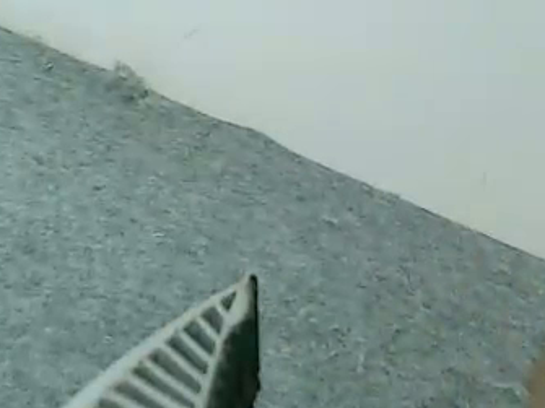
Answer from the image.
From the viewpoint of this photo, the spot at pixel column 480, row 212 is 52.4cm away.
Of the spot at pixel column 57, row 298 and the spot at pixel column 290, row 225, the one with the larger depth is the spot at pixel column 290, row 225.
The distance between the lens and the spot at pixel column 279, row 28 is 49.7cm.
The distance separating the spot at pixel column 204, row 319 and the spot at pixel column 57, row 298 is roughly 25.7cm.
